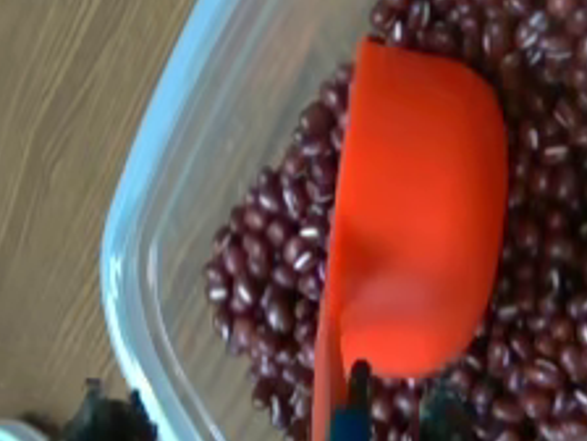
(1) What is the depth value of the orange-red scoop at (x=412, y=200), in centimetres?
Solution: 15.6 cm
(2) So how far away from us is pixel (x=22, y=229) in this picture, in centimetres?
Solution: 40.5 cm
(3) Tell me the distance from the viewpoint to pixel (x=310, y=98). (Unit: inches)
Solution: 7.8 in
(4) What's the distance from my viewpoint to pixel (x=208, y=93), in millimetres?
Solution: 181 mm
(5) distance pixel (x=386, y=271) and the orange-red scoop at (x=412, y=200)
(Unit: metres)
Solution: 0.014 m
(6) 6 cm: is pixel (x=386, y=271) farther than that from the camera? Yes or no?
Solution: yes
